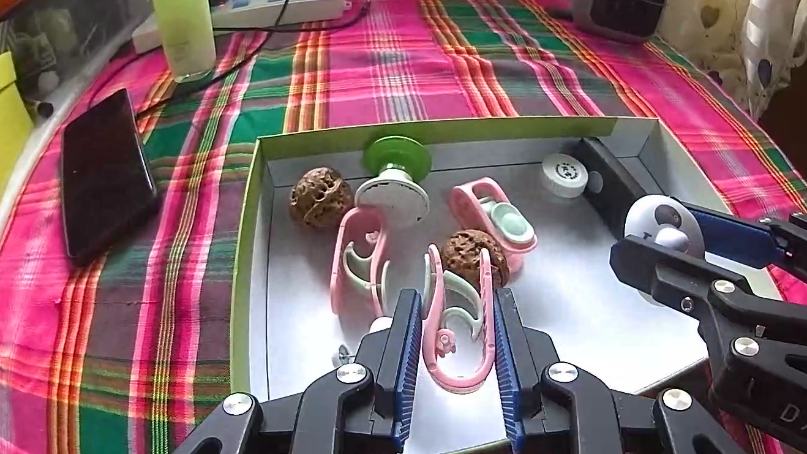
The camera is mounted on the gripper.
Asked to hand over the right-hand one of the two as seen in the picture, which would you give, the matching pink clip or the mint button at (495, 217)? the mint button
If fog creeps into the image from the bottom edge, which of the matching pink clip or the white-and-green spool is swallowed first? the matching pink clip
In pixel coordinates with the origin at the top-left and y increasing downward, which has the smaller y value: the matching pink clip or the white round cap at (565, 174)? the white round cap
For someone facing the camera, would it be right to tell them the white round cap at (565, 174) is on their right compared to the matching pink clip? no
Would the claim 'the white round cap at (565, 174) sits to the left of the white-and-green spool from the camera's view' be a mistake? yes
